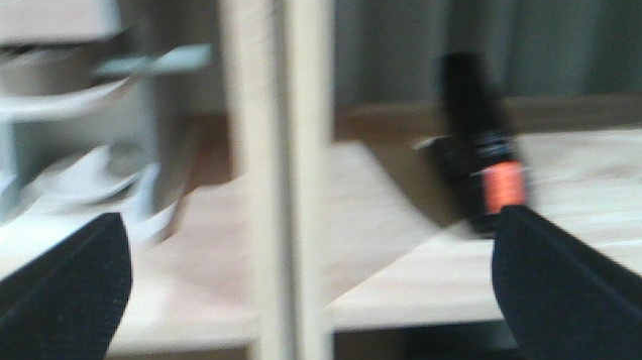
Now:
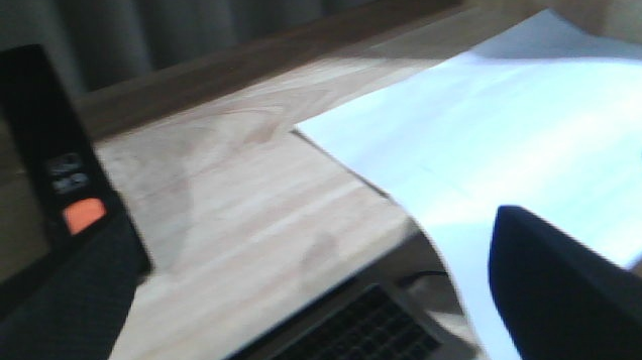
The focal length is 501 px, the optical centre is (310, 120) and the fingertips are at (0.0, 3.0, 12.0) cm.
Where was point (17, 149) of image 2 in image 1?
[450, 122]
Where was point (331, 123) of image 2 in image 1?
out of view
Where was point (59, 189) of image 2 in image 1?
[485, 152]
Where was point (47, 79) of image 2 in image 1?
[475, 80]
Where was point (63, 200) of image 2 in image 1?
[488, 161]
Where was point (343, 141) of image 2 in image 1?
out of view
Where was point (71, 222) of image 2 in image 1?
[494, 176]
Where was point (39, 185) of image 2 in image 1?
[465, 148]
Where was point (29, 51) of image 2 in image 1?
[462, 59]
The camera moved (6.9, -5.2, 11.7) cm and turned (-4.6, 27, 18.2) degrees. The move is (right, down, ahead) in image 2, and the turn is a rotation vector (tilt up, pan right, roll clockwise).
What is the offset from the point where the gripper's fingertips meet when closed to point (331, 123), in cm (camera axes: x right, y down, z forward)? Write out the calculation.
In image 1: out of view, so can't triangulate
Depth by eye: about 35.8 cm
Right of the camera = (x - centre x) * depth / focal length = (331 - 310) * 35.8 / 501 = 1.5 cm
Down from the camera = (y - centre y) * depth / focal length = (123 - 120) * 35.8 / 501 = 0.2 cm
Offset = (right, down, depth) - fingertips = (1.5, 0.2, 35.8) - (0.0, 3.0, 12.0) = (1.5, -2.8, 23.8) cm
Between the fingers? no
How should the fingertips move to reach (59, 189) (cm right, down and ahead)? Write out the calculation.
In image 1: (485, 152)
Lens distortion: small
With the camera's turn undone = (485, 152) rotated by (4.6, -27, -18.2) degrees = (240, 94)
Disparity in x = 240 - 59 = 181 px
Pixels from centre = 240 - 310 = -70 px
Depth = (focal length * move right - pixels from centre * move ahead) / disparity = (501 * 6.9 - (-70) * 11.7) / 181 = (3456.9 - (-819)) / 181 = 4275.9 / 181 = 23.6 cm
Right of the camera = (x - centre x) * depth / focal length = (59 - 310) * 23.6 / 501 = -11.8 cm
Down from the camera = (y - centre y) * depth / focal length = (189 - 120) * 23.6 / 501 = 3.3 cm
Offset = (right, down, depth) - fingertips = (-11.8, 3.3, 23.6) - (0.0, 3.0, 12.0) = (-11.8, 0.3, 11.6) cm
Between the fingers? no
